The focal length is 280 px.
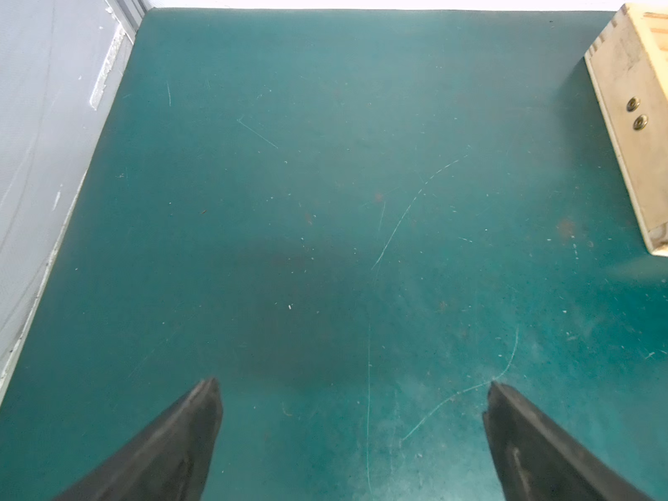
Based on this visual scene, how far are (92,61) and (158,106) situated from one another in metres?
0.115

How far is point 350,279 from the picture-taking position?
0.212 metres

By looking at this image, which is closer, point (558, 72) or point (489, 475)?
point (489, 475)

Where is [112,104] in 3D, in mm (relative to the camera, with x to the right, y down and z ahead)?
(-217, -136, 290)

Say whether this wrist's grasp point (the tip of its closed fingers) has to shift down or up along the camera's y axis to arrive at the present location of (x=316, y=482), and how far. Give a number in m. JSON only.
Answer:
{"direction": "down", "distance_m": 0.079}

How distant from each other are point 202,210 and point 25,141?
17.2 centimetres

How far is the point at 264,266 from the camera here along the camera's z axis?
220mm

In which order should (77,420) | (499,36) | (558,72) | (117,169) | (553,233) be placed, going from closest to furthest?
(77,420), (553,233), (117,169), (558,72), (499,36)

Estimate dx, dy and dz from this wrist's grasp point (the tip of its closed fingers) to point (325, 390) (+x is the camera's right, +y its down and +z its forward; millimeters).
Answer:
(-12, 38, 90)

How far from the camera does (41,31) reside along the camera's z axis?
27.5cm

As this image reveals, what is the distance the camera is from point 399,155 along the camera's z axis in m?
0.252

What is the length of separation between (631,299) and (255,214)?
29.8cm

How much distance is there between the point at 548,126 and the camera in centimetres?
25.8

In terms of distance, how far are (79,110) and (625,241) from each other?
1.723ft

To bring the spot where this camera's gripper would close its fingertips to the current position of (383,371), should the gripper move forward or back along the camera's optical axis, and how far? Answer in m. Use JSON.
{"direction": "forward", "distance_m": 0.092}

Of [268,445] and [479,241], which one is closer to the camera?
[268,445]

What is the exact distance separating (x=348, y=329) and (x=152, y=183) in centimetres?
20.4

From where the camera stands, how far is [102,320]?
0.692 feet

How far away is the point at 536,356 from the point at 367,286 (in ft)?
0.411

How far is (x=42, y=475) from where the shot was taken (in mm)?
180

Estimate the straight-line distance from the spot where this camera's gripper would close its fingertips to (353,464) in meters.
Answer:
0.104

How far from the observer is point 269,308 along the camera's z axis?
8.18 inches

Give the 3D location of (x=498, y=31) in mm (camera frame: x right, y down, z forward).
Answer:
(196, -244, 313)

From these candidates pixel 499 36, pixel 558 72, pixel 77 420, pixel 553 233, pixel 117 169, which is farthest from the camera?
pixel 499 36

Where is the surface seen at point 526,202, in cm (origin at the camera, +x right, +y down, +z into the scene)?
(16.6, -3.9, 22.9)

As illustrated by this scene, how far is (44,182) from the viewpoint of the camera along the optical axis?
10.83 inches

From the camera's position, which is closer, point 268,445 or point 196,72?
point 268,445
